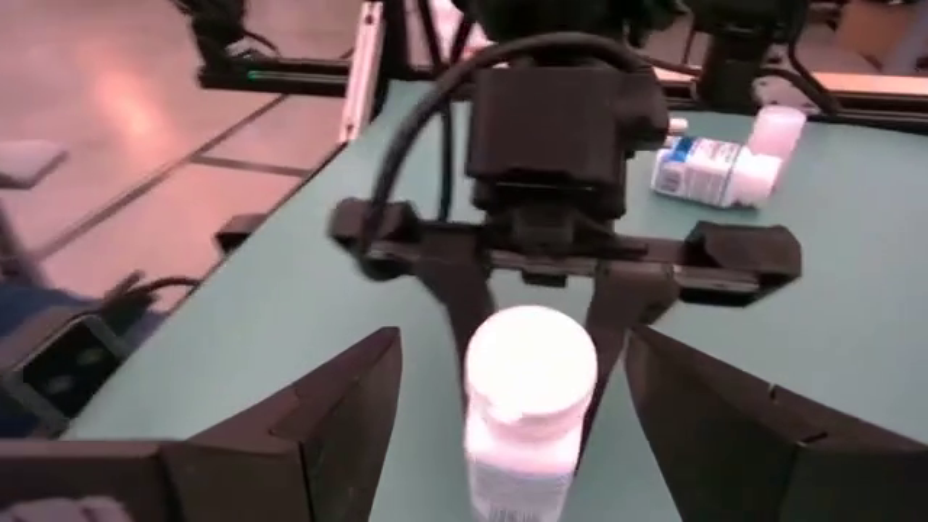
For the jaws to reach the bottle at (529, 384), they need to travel 0.3 in to the right, 0.8 in down and 0.5 in forward.
